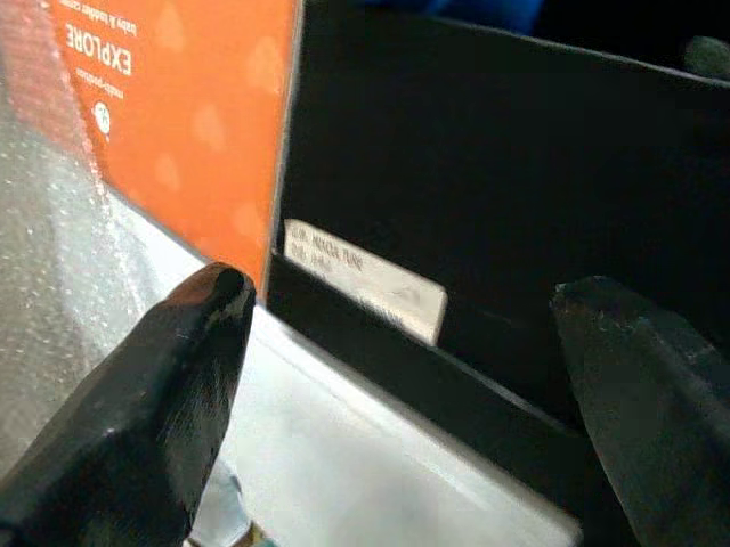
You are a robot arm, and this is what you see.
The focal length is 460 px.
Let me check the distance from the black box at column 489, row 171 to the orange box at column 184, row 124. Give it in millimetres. 151 mm.
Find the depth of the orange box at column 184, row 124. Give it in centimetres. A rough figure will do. 21 cm.
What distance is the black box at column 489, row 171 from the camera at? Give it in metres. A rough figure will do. 0.12 m.
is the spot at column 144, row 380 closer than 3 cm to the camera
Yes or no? No.
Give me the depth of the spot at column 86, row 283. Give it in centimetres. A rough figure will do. 26 cm.
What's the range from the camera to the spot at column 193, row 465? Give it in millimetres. 68 mm.
